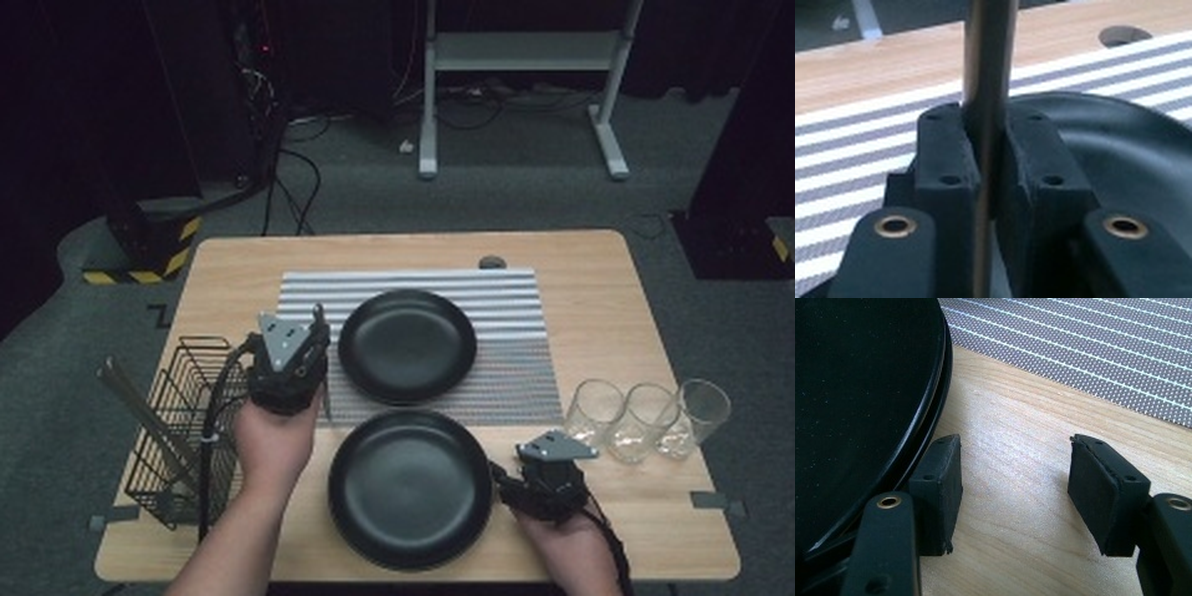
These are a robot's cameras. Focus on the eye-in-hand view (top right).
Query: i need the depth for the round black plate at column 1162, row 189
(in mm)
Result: 337 mm
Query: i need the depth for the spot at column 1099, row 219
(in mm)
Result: 78 mm
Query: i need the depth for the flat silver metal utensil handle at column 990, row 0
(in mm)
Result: 87 mm
